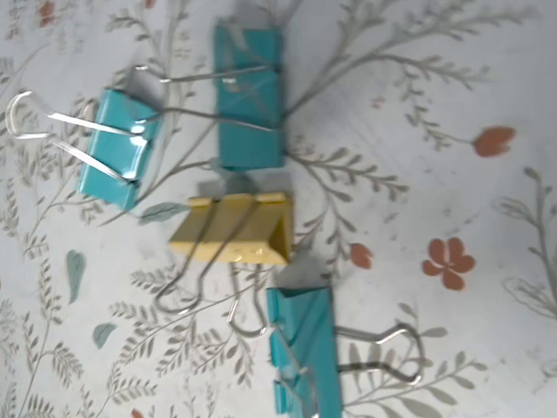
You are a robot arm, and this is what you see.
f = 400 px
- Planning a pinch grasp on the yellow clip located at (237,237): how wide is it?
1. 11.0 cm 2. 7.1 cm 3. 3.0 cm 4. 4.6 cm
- 3. 3.0 cm
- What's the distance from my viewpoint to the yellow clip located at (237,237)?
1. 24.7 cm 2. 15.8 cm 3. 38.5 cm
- 2. 15.8 cm
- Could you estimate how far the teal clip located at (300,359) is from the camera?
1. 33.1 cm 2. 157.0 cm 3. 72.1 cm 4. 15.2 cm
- 4. 15.2 cm
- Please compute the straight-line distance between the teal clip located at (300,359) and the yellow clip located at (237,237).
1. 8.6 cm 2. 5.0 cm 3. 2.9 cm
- 2. 5.0 cm
